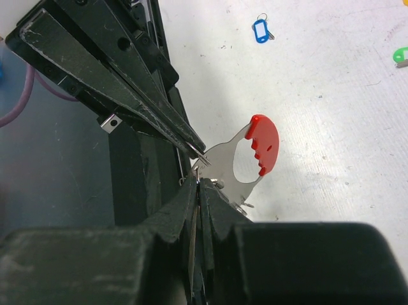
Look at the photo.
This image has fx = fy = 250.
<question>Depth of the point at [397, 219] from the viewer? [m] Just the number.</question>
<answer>0.292</answer>
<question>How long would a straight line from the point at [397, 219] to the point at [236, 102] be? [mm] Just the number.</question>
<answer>269</answer>
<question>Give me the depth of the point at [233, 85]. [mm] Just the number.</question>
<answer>429</answer>
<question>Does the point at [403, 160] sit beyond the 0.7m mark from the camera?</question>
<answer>No.</answer>
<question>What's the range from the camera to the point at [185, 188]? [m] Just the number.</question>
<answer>0.120</answer>
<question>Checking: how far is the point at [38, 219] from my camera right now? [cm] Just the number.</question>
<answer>50.3</answer>
